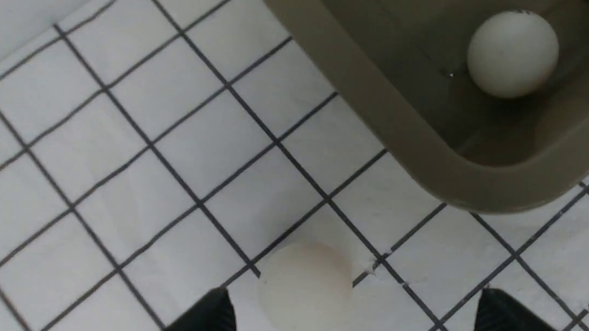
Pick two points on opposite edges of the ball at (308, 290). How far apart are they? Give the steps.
True size ≈ 4.1 cm
Opposite edges: (259, 290), (351, 290)
Apparent size = 351 − 259 = 92 px
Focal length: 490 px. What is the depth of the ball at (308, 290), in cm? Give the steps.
Distance = focal length × true size ÷ apparent size = 490 × 4.1 ÷ 92 = 21.8 cm
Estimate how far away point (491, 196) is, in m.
0.148
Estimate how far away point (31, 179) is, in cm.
24.4
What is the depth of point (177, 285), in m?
0.232
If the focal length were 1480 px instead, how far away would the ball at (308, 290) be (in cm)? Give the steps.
Distance = focal length × true size ÷ apparent size = 1480 × 4.1 ÷ 92 = 66.0 cm
